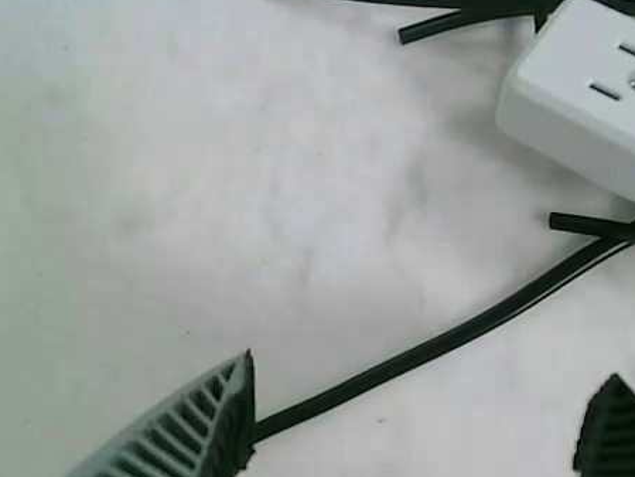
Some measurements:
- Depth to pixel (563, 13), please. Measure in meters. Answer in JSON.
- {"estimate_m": 0.148}
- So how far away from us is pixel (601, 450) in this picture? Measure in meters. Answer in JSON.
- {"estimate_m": 0.097}
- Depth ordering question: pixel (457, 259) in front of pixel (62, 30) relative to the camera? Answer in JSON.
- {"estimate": true}
